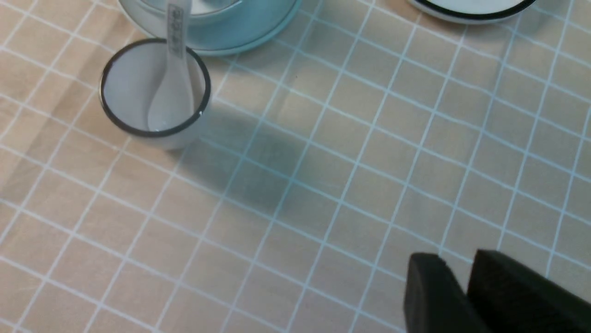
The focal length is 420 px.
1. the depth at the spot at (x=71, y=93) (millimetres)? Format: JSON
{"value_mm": 370}
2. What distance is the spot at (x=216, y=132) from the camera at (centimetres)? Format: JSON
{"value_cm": 37.4}
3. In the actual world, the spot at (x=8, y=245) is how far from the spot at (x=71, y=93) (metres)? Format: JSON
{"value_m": 0.136}
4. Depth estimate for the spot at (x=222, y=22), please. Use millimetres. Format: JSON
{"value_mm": 379}
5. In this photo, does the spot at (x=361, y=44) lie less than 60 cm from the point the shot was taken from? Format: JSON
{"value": true}
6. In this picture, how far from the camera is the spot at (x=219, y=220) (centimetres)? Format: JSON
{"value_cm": 35.6}
